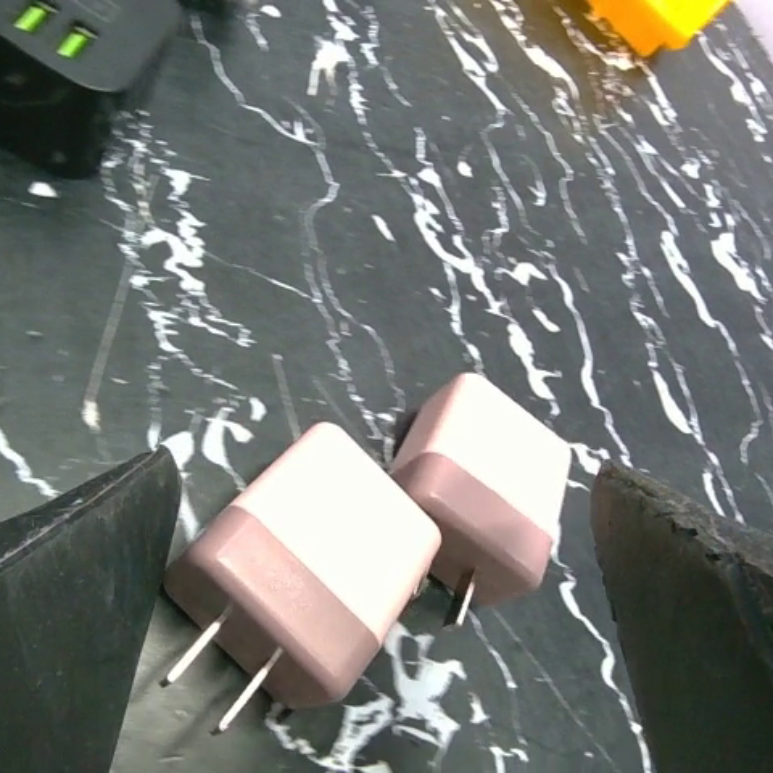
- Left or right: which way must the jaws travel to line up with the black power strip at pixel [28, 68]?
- Left.
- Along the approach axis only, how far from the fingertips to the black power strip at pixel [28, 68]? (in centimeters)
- About 7.1 centimeters.
